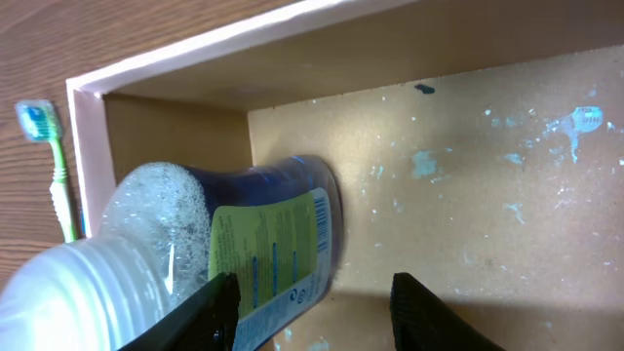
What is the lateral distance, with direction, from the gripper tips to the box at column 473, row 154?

3.0 inches to the right.

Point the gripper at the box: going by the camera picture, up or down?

Up.

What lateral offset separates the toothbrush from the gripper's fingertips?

8.9 inches to the left.

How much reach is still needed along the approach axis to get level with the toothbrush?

7.2 inches.

